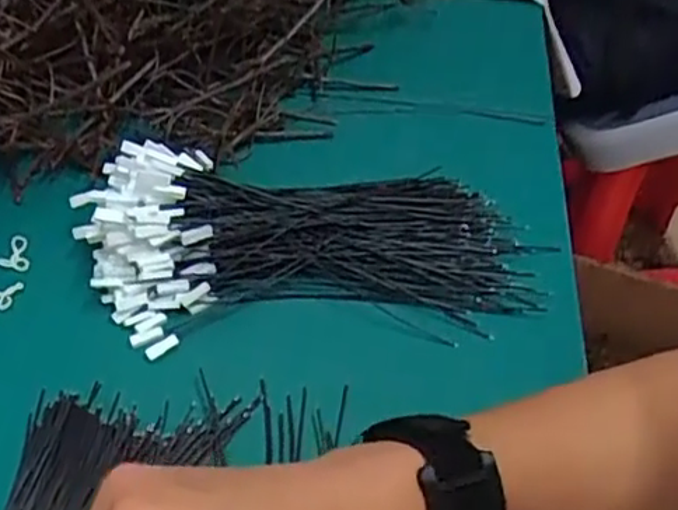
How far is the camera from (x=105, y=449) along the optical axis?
400mm

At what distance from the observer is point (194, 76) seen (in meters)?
0.601

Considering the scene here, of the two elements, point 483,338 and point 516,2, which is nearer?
point 483,338

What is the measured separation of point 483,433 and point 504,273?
18.7 centimetres

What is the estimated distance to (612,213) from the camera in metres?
1.251

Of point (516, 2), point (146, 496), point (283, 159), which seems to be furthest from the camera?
point (516, 2)

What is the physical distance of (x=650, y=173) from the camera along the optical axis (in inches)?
49.07

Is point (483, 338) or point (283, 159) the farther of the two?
point (283, 159)

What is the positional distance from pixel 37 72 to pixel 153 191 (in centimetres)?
15.8

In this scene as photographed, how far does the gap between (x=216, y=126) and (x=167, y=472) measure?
36.1 cm

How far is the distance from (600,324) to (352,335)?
32.01 inches

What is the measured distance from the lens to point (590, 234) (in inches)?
49.69

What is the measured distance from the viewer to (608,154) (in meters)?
1.206

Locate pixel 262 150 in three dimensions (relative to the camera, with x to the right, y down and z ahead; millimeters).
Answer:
(-60, -82, 623)

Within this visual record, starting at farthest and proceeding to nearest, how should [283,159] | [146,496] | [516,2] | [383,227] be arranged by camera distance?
[516,2] > [283,159] > [383,227] > [146,496]

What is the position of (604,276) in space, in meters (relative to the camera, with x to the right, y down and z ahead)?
(0.372, 0.030, 1.143)

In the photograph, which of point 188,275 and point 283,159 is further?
point 283,159

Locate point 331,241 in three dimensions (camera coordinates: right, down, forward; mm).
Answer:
(-5, -9, 510)

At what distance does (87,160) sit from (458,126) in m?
0.296

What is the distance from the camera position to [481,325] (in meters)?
0.488

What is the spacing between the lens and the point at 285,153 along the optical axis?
0.625m

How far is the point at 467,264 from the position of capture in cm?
52.0

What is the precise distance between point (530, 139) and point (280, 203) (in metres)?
0.277
